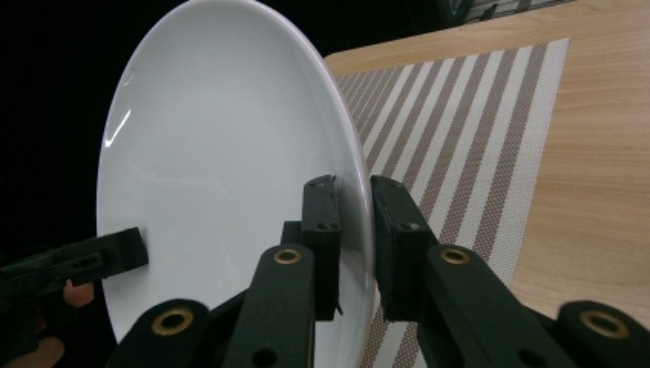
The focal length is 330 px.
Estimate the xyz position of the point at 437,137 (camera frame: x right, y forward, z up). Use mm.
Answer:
(96, 280, 39)

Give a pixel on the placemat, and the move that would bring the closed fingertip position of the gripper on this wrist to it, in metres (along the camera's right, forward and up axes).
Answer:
(460, 131), offset (0.103, 0.159, 0.050)

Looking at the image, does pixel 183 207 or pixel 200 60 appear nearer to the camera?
pixel 200 60

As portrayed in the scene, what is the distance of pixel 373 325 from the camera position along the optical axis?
0.693 feet

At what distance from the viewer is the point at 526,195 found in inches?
8.30

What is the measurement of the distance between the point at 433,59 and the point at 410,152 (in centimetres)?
13.0

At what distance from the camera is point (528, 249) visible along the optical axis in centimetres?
19.1

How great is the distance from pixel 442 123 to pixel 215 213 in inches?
8.20

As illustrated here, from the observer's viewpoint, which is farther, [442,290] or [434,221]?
[434,221]

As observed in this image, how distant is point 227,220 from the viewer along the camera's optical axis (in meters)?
0.16

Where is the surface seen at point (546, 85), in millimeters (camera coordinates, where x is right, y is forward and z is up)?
(172, 255, 76)

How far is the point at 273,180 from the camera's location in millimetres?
135

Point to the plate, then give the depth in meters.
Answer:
[223, 177], 0.164 meters

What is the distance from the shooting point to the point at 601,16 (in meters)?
0.27

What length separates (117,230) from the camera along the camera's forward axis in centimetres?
20.2

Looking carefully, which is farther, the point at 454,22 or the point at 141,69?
the point at 454,22

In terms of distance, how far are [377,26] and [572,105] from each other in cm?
119.6

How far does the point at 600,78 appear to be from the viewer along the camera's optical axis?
0.767 feet

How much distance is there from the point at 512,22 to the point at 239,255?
13.20 inches
